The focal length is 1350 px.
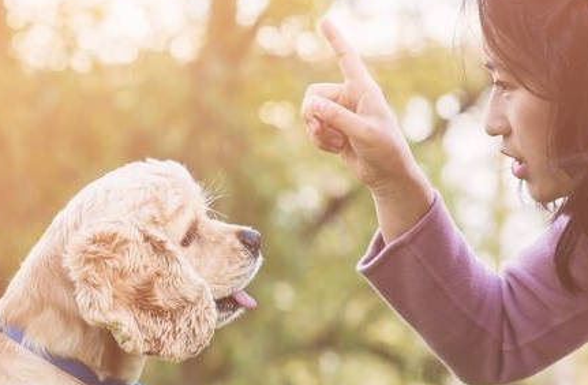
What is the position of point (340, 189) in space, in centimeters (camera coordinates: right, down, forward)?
(41, -3, 1212)

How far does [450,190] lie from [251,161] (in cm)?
172

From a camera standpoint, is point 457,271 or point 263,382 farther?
point 263,382

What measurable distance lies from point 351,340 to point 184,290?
841cm

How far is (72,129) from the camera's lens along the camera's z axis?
36.3ft

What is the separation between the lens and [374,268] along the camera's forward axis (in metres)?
4.16

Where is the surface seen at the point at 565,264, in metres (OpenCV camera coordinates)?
(0.77, 0.21, 3.92)

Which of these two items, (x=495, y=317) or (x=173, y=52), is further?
(x=173, y=52)

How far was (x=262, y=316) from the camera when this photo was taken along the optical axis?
1157 centimetres

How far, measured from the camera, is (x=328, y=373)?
12.5m

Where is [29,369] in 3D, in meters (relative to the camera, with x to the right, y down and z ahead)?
(-0.75, 0.50, 3.74)

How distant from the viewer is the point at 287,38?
1205cm

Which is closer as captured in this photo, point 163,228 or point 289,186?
point 163,228

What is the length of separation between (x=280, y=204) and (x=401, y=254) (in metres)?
7.20

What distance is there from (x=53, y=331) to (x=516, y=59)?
1.47m

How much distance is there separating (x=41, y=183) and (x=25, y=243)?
0.57m

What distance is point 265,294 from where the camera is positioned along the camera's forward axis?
11.5 metres

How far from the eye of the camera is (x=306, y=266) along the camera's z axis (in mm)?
11470

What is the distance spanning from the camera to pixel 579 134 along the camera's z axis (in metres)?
3.50

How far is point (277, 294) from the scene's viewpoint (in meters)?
11.6

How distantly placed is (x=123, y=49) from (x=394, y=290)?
316 inches
